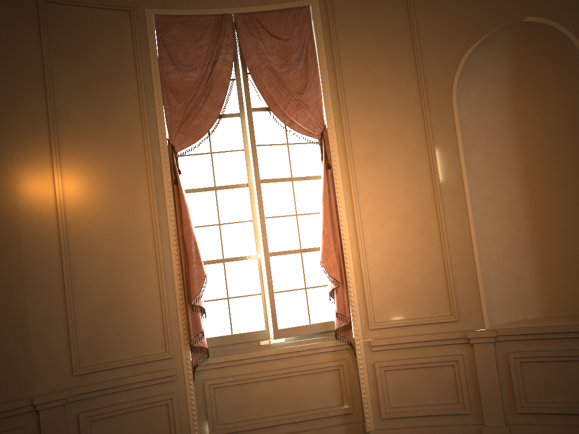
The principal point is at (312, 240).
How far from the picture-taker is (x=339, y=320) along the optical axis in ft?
13.4

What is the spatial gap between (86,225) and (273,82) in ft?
6.16

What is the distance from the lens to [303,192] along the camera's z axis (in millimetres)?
4332

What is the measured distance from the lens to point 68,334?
11.7 feet

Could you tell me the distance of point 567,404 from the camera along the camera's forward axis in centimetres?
357

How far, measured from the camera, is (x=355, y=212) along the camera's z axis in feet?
13.4

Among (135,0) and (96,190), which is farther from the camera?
(135,0)

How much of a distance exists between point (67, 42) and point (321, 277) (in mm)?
2700

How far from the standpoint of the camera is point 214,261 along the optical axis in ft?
13.9

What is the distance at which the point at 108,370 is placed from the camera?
3667 millimetres

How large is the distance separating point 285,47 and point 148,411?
310cm

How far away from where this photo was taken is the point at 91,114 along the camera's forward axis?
12.5 feet

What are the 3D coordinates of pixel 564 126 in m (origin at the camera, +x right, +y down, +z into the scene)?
(1.96, -0.89, 3.92)

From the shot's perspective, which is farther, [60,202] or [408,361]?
[408,361]

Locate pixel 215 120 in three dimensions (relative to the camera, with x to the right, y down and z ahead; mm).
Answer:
(-804, -986, 4137)

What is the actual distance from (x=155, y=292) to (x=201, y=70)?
1.83 meters

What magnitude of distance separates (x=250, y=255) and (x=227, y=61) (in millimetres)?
1632

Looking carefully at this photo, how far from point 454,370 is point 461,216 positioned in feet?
3.93

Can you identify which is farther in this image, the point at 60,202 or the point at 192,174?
the point at 192,174

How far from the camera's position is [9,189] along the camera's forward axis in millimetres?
3471

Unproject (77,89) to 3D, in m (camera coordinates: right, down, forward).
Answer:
(-1.78, -1.14, 3.79)
